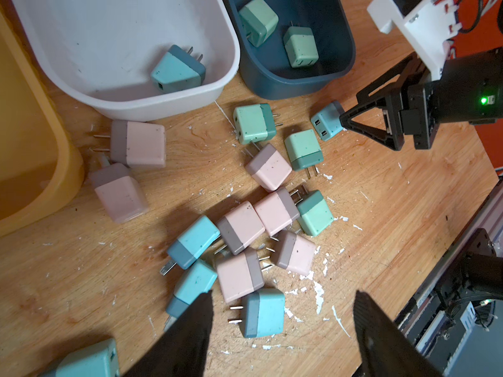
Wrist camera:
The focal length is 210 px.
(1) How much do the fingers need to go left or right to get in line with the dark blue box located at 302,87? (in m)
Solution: Roughly 0.029 meters to the right for the dark blue box located at 302,87.
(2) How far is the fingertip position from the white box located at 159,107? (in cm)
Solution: 19.4 centimeters away.
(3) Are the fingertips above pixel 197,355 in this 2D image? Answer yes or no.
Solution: Yes.
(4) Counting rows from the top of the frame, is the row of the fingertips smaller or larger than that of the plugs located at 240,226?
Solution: The row number is larger for the fingertips.
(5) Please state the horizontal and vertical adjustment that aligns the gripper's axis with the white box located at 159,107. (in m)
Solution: The sideways and vertical offset from the gripper's axis to the white box located at 159,107 is 0.115 meters to the left and 0.057 meters up.
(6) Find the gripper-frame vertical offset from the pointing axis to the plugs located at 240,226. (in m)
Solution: In the gripper frame, the vertical correction needed to align with the plugs located at 240,226 is 0.059 meters down.
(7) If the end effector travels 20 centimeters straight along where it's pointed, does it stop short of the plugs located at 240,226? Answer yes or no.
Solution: no
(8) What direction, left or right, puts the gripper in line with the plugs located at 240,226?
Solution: The answer is left.
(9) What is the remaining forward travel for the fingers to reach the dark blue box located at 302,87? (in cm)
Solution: 23.2 centimeters or so.
